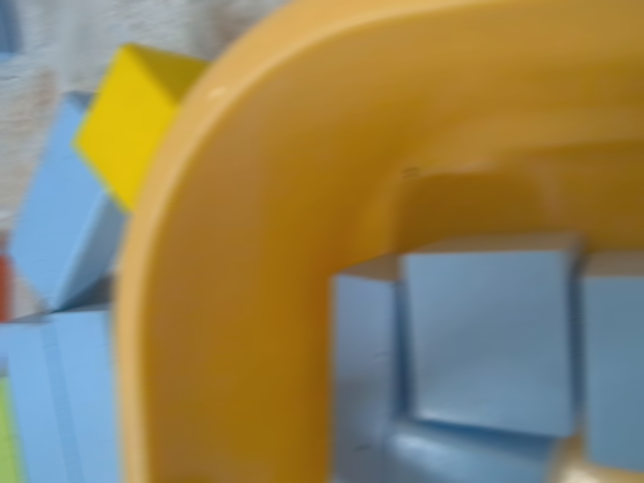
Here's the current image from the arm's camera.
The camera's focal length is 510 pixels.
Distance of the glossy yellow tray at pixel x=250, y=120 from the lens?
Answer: 73 mm
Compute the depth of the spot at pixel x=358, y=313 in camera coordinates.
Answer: 104 mm
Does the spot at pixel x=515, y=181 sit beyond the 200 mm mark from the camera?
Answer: nope
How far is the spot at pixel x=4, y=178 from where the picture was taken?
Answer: 215 mm
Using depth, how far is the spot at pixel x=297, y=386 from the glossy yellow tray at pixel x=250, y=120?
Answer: 61 mm
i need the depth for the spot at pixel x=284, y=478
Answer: 114 mm
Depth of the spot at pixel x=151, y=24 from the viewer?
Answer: 165 mm
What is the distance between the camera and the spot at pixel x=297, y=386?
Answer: 115 mm
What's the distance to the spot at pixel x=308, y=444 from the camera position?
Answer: 119 mm
